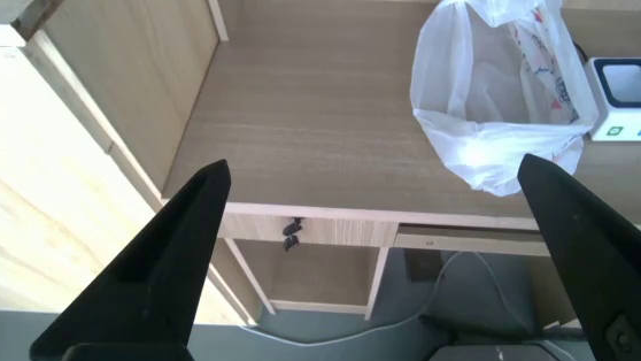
Find the real distance, not the image one, between the dark handle at (292, 239) and the spot at pixel (506, 168). Use millimeters.
Approximately 296 mm.
What depth would a depth sensor at the camera report for the spot at pixel (506, 168)? Use millimeters.
Somewhere near 445 mm.
If I'm looking through this camera, how far away is the spot at pixel (131, 121)? Use millimeters.
Estimated at 424 mm.
is the spot at pixel (478, 89) closer than 230 mm to the camera
Answer yes or no.
no
The dark handle at (292, 239) is how far from the camera? Use millimeters.
I'd estimate 548 mm.
Estimate depth: the spot at pixel (89, 194). Use millimeters.
Its depth is about 473 mm.
